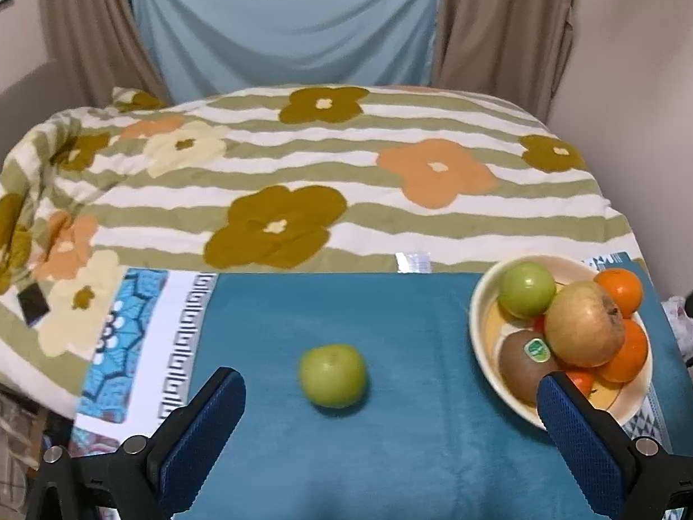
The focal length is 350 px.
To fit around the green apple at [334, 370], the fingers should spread 0.050 m.
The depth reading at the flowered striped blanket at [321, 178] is 0.744 m.
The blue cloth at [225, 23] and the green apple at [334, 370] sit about 1.476 m from each other.
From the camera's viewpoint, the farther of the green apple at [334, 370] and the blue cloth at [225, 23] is the blue cloth.
